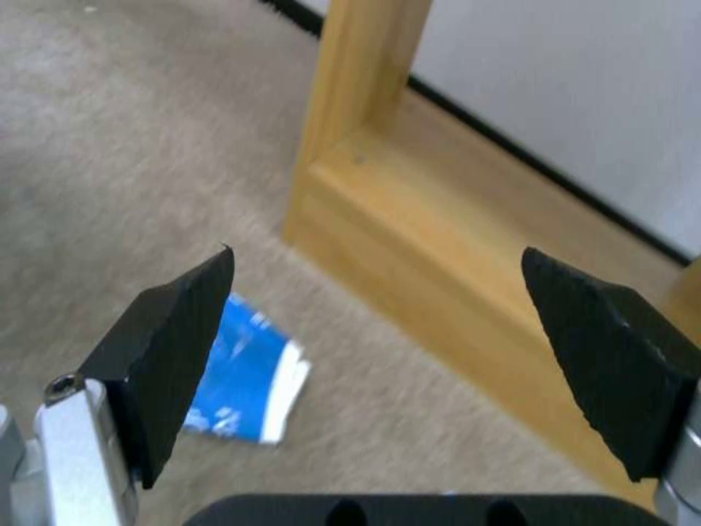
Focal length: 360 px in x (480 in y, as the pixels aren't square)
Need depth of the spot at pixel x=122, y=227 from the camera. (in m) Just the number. 0.38
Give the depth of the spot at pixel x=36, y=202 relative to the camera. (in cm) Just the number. 37
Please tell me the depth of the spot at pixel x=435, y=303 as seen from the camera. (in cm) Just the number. 40
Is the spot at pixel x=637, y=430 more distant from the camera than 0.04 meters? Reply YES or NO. YES
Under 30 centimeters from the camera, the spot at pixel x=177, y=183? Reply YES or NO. NO
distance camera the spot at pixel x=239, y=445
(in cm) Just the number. 29
